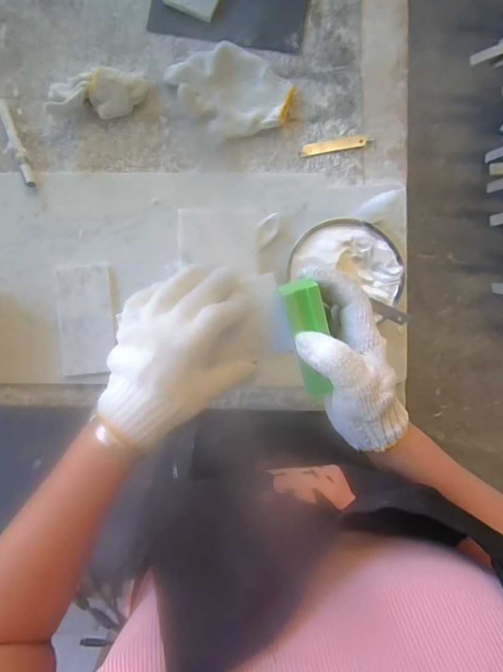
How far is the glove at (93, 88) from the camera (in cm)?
47.8
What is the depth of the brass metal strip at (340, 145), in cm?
49.8
